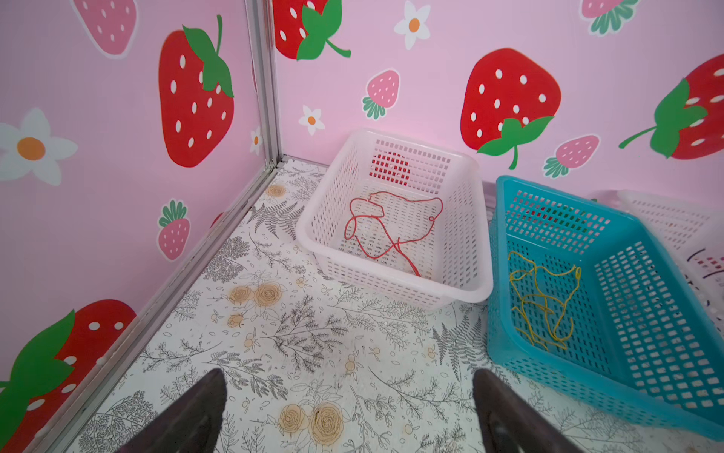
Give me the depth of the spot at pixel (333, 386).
About 317 mm.

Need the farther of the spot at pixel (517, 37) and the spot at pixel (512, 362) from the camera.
I'd go with the spot at pixel (517, 37).

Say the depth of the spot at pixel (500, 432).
Estimated at 83 mm.

